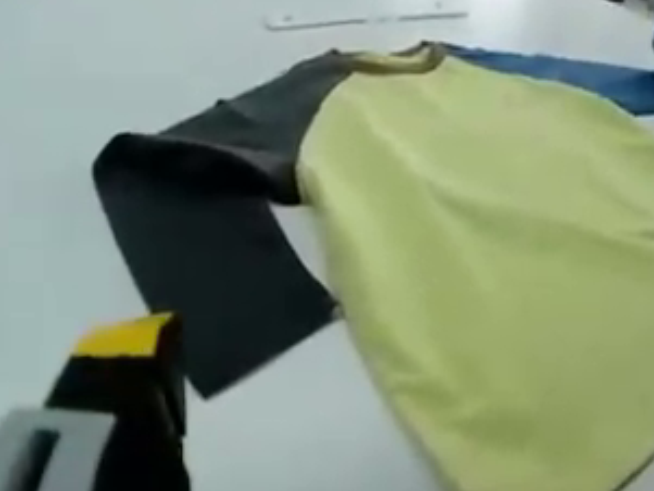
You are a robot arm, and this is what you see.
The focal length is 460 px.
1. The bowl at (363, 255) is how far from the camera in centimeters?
Not in frame.
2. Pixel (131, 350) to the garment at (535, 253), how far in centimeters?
24.1
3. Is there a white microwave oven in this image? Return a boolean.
False
